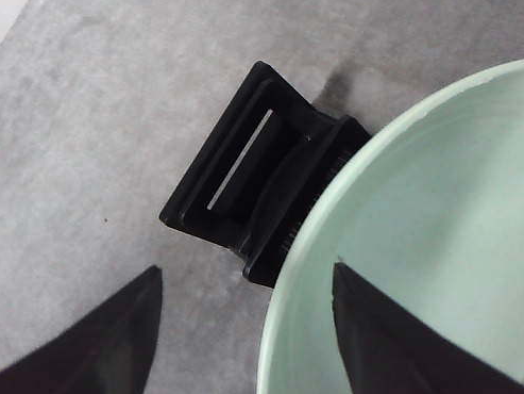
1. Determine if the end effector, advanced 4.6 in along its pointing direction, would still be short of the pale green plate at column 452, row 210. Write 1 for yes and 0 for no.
0
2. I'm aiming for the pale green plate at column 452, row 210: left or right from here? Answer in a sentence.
With respect to the fingers, the pale green plate at column 452, row 210 is located on the right.
